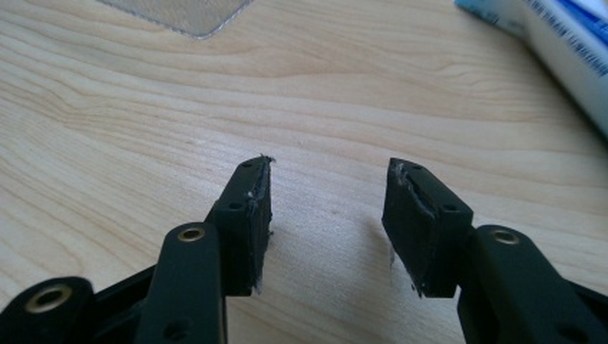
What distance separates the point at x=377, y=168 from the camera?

5.1 inches.

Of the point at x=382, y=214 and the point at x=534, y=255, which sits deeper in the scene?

The point at x=382, y=214.

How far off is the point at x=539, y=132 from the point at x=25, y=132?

9.0 inches.

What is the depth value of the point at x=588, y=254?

4.4 inches.

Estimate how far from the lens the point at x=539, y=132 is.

5.5 inches.

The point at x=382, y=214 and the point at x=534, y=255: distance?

2.3 inches.

